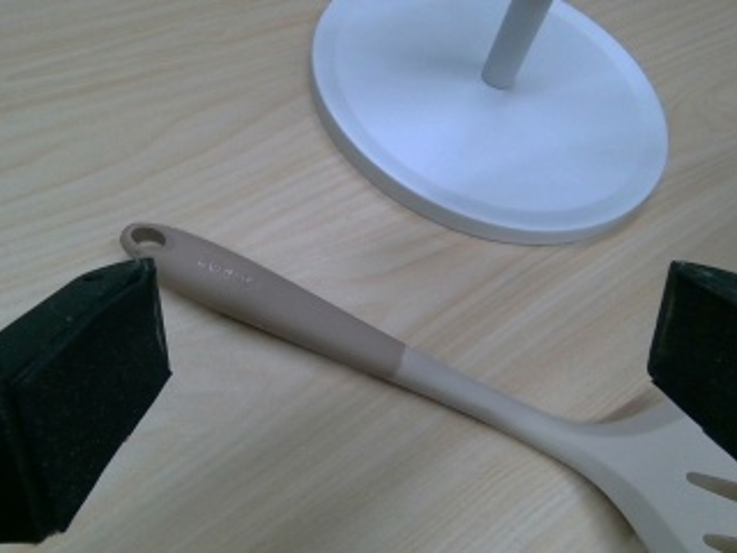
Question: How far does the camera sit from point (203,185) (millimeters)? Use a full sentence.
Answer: The depth of point (203,185) is 226 mm.

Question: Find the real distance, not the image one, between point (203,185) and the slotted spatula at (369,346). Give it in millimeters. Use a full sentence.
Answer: The Euclidean distance from point (203,185) to the slotted spatula at (369,346) measures 107 mm.

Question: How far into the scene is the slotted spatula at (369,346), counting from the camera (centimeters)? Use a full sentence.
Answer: Seen from the camera, the slotted spatula at (369,346) lies at a depth of 19.0 cm.

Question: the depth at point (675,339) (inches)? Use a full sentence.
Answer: From where the picture was taken, point (675,339) is about 3.4 in away.

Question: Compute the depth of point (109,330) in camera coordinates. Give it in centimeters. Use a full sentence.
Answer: The distance from the camera to point (109,330) is 7.5 cm.

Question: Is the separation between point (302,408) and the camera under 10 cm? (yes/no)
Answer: No.

